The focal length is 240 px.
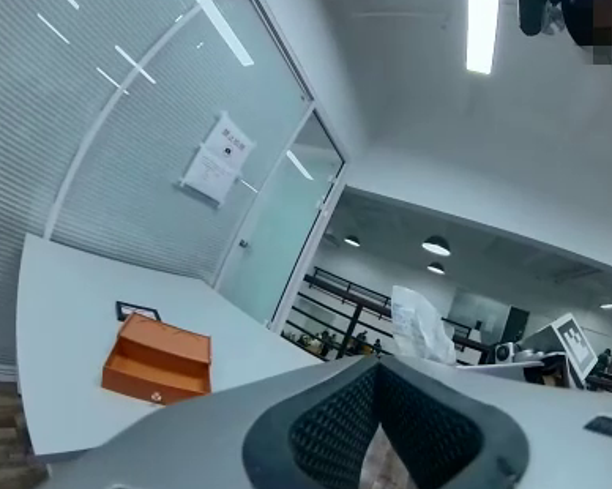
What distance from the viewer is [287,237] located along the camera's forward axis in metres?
2.417

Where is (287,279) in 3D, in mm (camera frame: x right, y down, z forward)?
(-201, 383, 2648)

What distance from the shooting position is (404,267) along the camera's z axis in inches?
182.71

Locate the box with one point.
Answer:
(160, 360)

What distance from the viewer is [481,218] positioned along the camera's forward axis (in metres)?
1.945

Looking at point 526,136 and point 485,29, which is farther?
point 526,136

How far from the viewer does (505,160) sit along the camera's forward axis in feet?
6.350

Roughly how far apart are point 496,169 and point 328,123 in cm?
188.9

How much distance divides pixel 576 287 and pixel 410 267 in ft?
13.505

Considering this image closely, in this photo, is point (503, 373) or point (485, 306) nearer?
point (503, 373)

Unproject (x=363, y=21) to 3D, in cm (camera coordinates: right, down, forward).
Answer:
(41.3, -226.4, 182.0)

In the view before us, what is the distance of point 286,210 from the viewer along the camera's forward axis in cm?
225.7

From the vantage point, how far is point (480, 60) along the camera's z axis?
1.091m

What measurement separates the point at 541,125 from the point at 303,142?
2.788 m

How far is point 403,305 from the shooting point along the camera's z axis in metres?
0.187

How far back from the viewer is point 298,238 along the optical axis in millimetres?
2570

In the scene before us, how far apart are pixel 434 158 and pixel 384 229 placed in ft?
8.743

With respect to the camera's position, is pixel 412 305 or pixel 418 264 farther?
pixel 418 264
